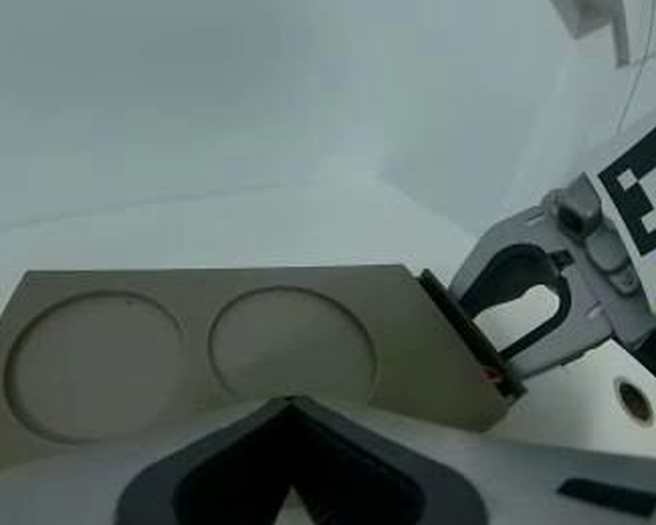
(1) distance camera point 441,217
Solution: 19.4in from the camera.
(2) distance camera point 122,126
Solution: 10.4in from the camera.
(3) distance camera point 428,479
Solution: 2.2in from the camera.
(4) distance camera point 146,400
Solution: 3.9in from the camera.
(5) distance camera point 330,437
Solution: 3.2in from the camera.
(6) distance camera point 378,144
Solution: 20.8in from the camera.
